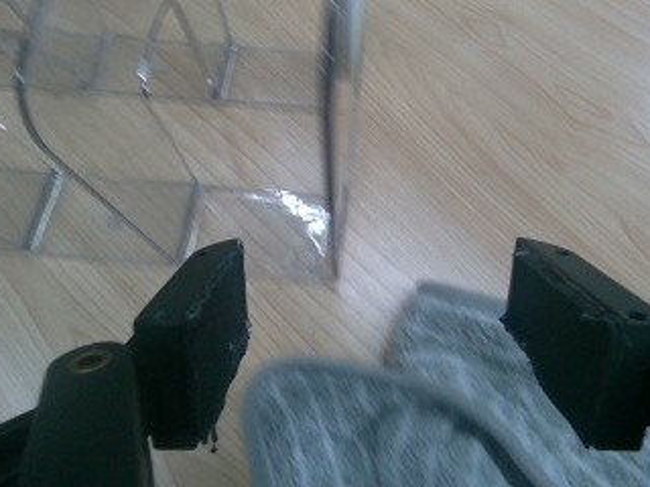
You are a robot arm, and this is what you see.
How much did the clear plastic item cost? The photo can't show that.
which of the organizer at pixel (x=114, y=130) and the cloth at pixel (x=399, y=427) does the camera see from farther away the organizer
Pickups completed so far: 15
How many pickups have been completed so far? 15 pickups
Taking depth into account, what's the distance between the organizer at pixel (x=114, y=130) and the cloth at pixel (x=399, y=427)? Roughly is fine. about 0.22 m
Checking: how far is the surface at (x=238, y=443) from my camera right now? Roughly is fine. about 0.19 m
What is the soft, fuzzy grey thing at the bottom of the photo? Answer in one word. Cloth
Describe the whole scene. A clear plastic organiser with dividers stands on a light wood-grain surface at the upper left. A grey fabric item with a smooth edge lies at the bottom, between the two black gripper fingers. The picture is somewhat blurry.
